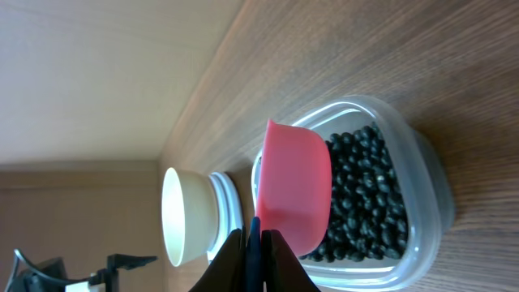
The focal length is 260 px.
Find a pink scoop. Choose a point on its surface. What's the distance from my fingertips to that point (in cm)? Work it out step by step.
Where the fingertips would meet: at (256, 242), depth ≈ 9.5 cm
Pink scoop: at (294, 191), depth ≈ 12.6 cm
Forward = object depth − fingertip depth = 12.6 − 9.5 = 3.1 cm
Right of the fingertips ≈ 1.8 cm
Down from the fingertips ≈ -1.3 cm
Straight-line distance = √(forward² + right² + down²) = √(3.1² + 1.8² + (-1.3)²) = 3.8 cm
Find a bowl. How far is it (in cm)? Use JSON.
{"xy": [371, 275], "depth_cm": 15.0}
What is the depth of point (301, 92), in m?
0.31
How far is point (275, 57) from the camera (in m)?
0.36
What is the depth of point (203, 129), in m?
0.63
